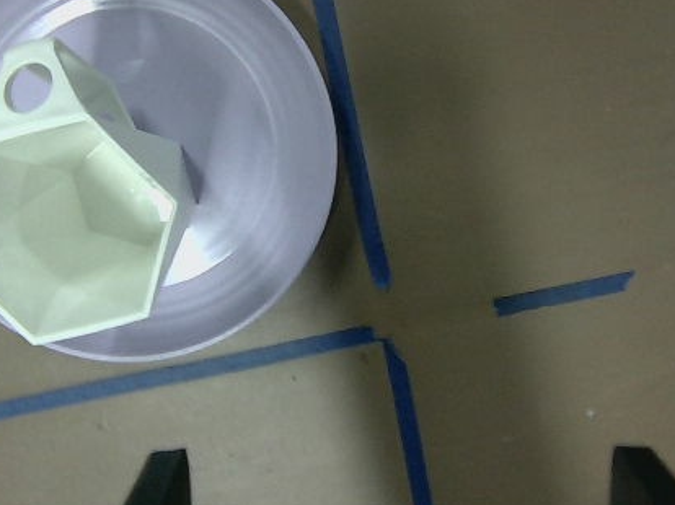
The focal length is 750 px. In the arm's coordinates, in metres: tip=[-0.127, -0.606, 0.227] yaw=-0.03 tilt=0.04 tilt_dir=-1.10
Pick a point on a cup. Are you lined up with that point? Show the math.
Cup: pixel (67, 215)
Spot straight below the gripper: (361, 239)
Error right in the image ≈ -0.143 m
Error up in the image ≈ 0.018 m
Image right, in the arm's axes = (cos(yaw), sin(yaw)) = (cos(-0.03), sin(-0.03)) = (1.000, -0.030)
Image up, in the arm's axes = (-sin(yaw), cos(yaw)) = (0.030, 1.000)
Move = error right × image right + error up × image up = -0.143 × (1.000, -0.030) + 0.018 × (0.030, 1.000) = (-0.142, 0.022) m
New position = tip + move = (-0.127, -0.606) + (-0.142, 0.022) = (-0.269, -0.584) m
Length of the move = √((-0.142)² + 0.022²) = 0.144 m
Lined up (within 0.02 m)? 0.144 ≥ 0.02, so no
